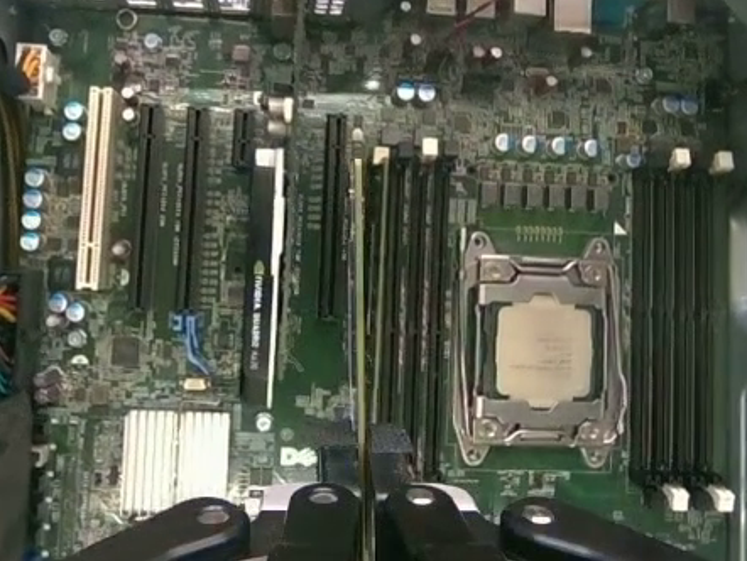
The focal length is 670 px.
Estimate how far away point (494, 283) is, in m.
0.30
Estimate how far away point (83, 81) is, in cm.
29.6
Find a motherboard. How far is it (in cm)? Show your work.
Location: (425, 178)
Endpoints: (46, 277), (715, 277)
Size in pixels = 715 − 46 = 669 px
True size ≈ 29.8 cm
Depth = focal length × true size ÷ size in pixels = 670 × 29.8 ÷ 669 = 29.8 cm
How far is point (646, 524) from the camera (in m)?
0.30
